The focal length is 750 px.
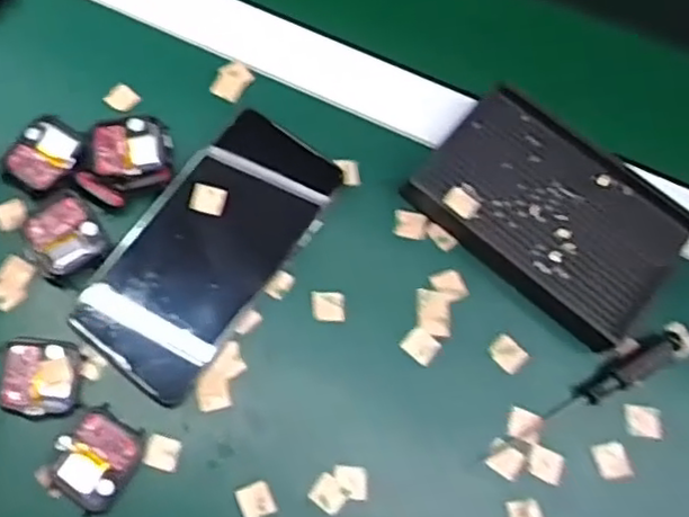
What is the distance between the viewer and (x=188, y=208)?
415mm

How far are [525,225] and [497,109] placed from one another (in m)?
0.07

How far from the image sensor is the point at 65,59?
441 millimetres

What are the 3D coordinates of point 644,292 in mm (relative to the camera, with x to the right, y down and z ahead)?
(158, 15, 454)

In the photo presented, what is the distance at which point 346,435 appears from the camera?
1.363 ft

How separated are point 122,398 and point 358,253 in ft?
0.50

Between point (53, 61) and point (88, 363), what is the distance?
19.1cm

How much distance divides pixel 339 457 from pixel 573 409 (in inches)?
5.05

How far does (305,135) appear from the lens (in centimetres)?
45.1

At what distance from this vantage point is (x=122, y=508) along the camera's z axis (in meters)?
0.38

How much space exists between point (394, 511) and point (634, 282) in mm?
180

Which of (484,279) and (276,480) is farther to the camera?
(484,279)

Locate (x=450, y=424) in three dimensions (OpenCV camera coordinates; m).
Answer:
(0.052, 0.084, 0.425)

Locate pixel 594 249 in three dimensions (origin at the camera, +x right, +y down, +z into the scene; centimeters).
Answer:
(13.3, -0.8, 44.7)

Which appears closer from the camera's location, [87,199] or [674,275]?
[87,199]

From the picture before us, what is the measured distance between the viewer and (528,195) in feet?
1.48

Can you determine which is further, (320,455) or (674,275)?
(674,275)

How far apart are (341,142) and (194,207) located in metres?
0.10

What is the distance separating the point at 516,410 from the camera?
0.43m

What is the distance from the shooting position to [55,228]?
15.57 inches

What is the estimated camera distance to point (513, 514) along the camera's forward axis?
1.375 feet
